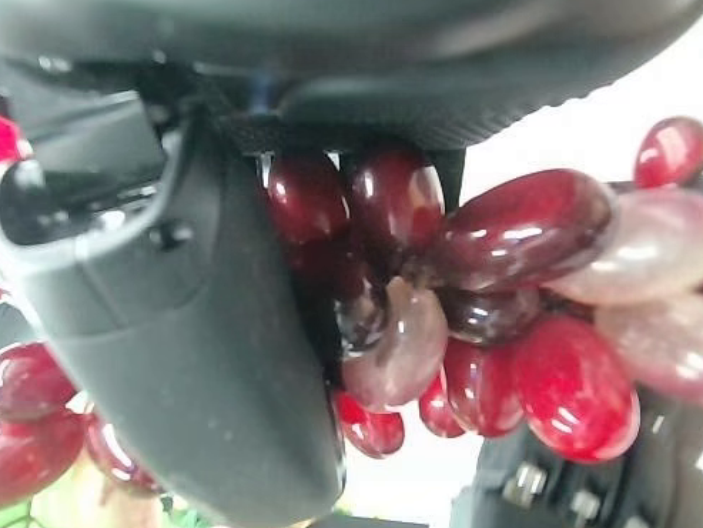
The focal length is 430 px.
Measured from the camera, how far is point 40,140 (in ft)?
0.157

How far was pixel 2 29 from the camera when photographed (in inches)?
1.60

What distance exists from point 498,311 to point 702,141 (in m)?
0.071

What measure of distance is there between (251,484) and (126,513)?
0.055 m

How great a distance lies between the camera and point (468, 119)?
65 mm

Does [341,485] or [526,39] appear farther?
[341,485]

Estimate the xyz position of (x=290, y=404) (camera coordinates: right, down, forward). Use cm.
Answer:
(-1.0, 2.4, 7.2)

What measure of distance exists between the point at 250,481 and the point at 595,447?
6.9cm

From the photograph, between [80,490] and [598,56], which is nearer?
[598,56]

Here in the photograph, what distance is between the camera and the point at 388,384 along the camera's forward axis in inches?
3.06

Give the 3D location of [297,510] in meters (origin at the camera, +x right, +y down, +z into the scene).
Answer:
(-0.010, 0.048, 0.082)

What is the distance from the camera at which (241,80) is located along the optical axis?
5.0cm

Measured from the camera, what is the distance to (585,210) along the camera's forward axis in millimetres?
70

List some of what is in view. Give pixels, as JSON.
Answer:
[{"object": "red grapes", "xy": [525, 278]}]

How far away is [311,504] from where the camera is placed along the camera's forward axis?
0.083 meters

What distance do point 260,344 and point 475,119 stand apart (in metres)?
0.046

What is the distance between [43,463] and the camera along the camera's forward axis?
98 mm
